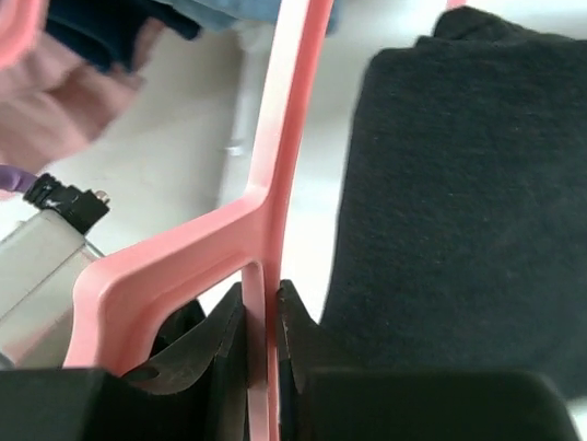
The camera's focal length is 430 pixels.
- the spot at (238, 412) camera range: 11.4 cm
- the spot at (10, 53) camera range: 23.0 cm
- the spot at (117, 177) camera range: 62.8 cm
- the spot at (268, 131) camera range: 12.0 cm
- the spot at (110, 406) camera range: 3.9 cm
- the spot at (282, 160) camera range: 11.9 cm
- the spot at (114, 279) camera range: 8.5 cm
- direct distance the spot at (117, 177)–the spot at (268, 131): 56.8 cm
